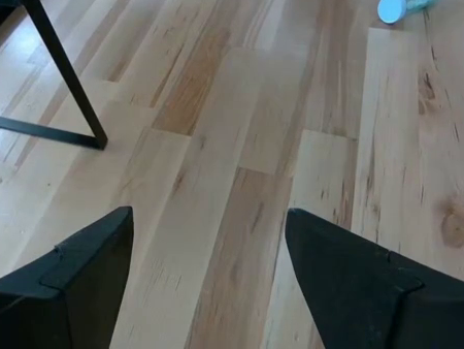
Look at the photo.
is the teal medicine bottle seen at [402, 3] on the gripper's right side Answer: Yes
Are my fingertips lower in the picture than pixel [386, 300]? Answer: No
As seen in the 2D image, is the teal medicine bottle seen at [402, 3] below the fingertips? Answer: No
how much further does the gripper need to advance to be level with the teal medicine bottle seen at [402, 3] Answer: 25.3 centimetres
